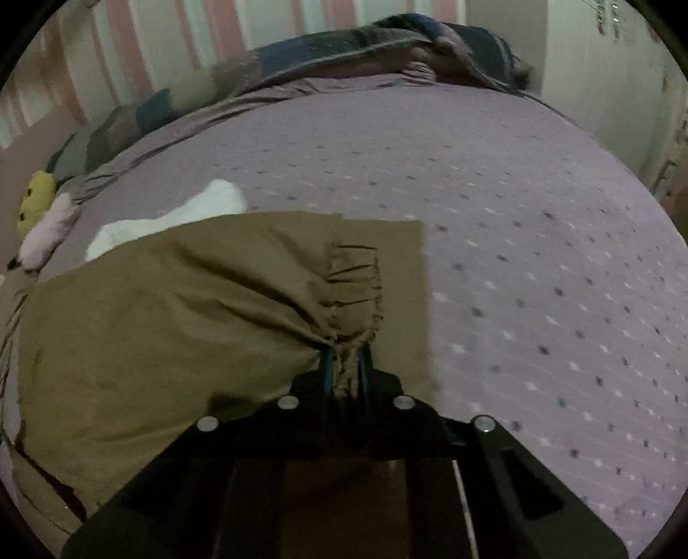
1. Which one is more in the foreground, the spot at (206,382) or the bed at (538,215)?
the spot at (206,382)
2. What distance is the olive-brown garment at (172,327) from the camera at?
11.7 cm
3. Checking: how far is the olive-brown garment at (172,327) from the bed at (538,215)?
37.8 cm
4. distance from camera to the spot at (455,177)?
31.8 cm
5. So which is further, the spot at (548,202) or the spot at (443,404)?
the spot at (548,202)
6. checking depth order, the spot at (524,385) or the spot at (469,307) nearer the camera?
the spot at (524,385)
